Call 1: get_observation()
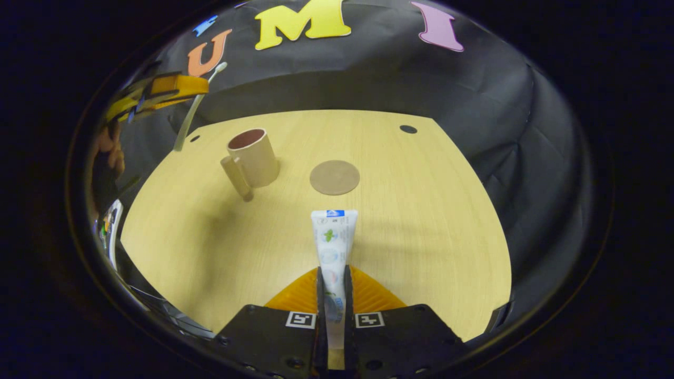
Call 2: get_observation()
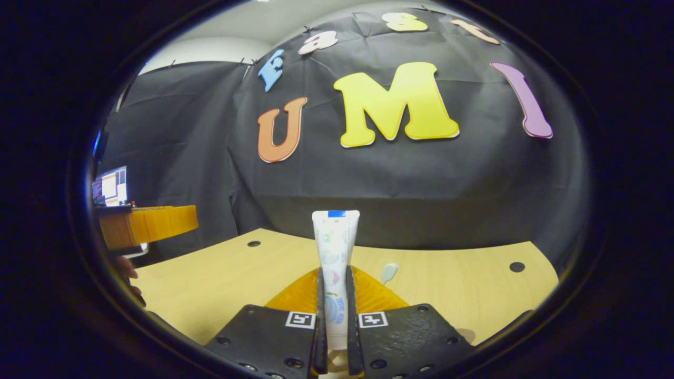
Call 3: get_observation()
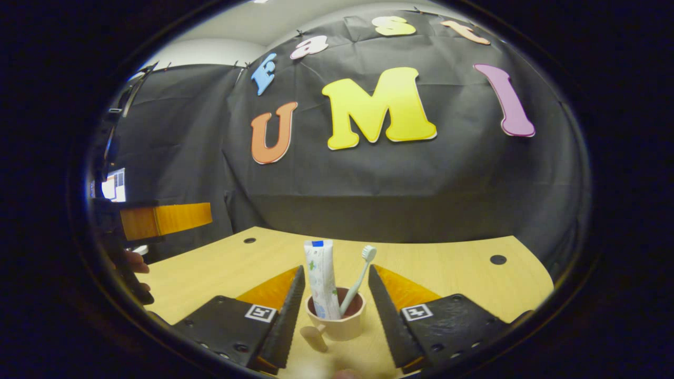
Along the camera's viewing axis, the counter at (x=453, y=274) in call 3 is 267 mm out.
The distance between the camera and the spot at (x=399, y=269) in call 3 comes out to 336 mm.
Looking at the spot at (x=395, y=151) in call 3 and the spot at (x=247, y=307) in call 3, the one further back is the spot at (x=395, y=151) in call 3.
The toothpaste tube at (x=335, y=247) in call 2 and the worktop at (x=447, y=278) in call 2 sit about 305 mm from each other.
